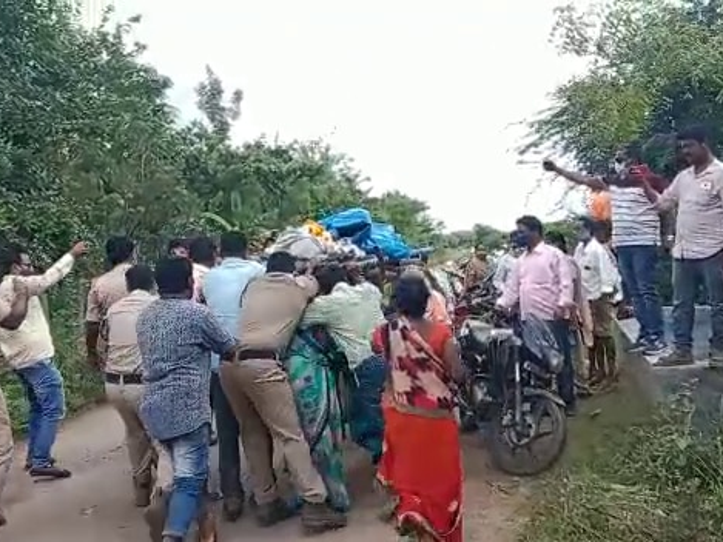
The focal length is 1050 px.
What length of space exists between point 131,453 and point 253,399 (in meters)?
1.05

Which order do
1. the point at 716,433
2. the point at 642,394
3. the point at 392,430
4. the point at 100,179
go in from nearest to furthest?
the point at 392,430
the point at 716,433
the point at 642,394
the point at 100,179

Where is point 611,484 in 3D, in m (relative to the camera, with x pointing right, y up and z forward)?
(1.39, -1.19, 5.91)

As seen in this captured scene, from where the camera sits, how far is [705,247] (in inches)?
261

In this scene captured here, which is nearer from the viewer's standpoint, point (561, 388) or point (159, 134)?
point (561, 388)

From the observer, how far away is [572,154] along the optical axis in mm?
17313

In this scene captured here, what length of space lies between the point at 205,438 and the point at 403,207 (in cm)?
2470

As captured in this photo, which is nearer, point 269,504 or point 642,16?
point 269,504

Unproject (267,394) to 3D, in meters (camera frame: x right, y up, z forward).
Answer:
(-0.58, -0.76, 6.43)

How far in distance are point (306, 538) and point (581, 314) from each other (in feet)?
11.9

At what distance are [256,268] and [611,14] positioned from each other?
10.3 metres

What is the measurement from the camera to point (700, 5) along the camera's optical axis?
16169 mm

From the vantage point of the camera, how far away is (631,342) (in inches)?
330

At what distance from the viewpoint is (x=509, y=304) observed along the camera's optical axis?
849 centimetres

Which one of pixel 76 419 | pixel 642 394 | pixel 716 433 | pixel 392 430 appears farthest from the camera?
pixel 76 419

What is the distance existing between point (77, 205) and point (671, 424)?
949cm

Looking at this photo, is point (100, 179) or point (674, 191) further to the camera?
point (100, 179)

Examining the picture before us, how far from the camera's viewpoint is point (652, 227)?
786cm

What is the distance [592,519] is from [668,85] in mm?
10698

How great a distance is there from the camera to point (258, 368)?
21.0 feet

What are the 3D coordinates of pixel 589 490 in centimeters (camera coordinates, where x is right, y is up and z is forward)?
(125, -120, 579)

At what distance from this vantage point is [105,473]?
27.3 feet

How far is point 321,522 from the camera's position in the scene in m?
6.49
